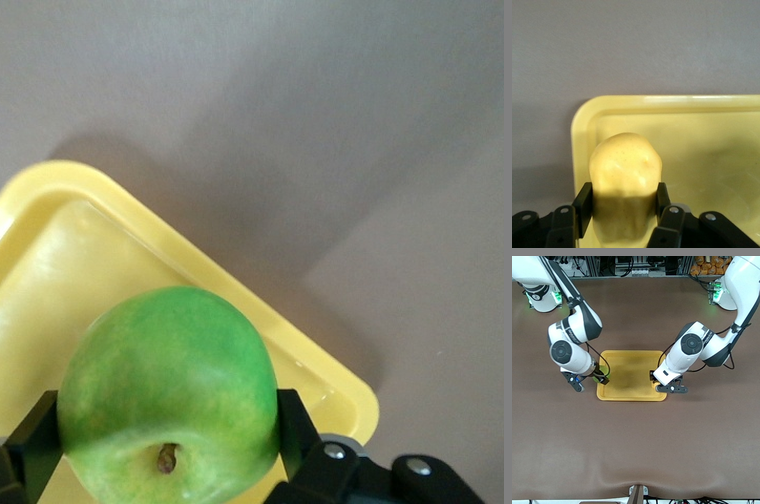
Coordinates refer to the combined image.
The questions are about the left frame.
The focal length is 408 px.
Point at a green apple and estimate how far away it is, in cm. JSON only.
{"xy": [166, 396], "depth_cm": 12.2}
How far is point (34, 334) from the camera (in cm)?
25.1
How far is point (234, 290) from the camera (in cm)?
21.7
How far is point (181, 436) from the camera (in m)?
0.124
